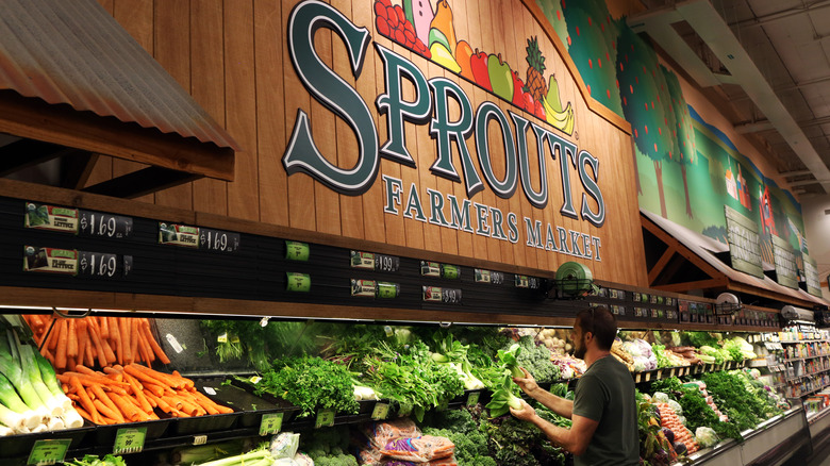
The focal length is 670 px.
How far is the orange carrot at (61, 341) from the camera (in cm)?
263.1
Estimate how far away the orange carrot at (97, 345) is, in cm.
277.5
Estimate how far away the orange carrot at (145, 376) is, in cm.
269.5
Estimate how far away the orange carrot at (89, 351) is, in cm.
273.0
